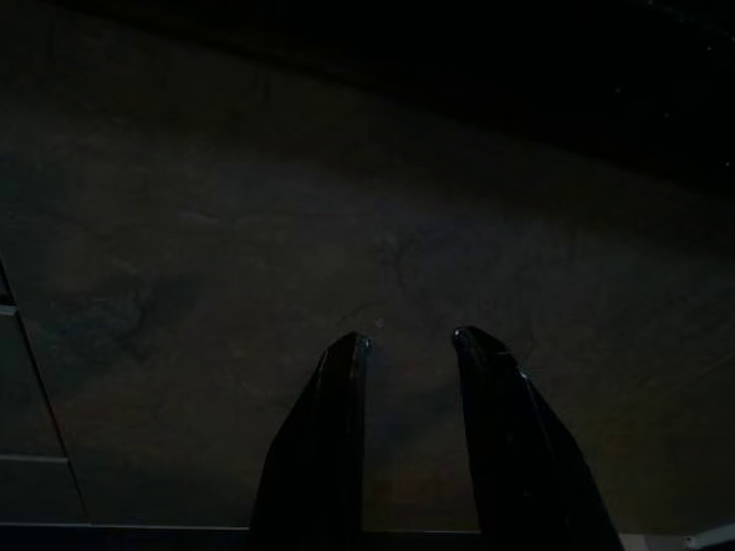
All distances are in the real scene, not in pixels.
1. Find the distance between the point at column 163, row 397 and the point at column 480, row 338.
14 inches.
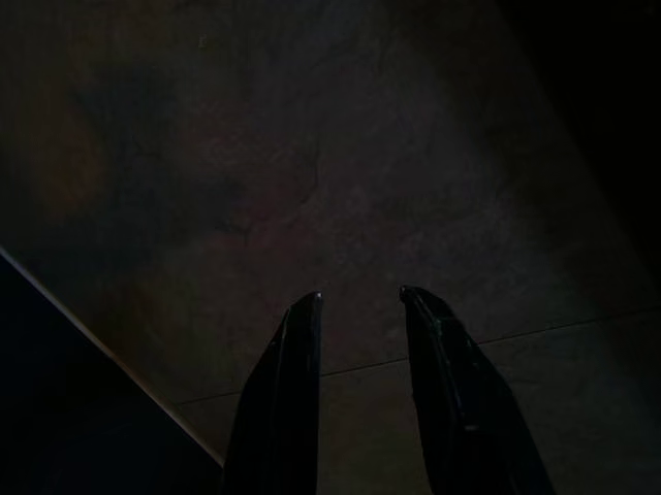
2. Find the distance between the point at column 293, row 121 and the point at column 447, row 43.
4 inches.
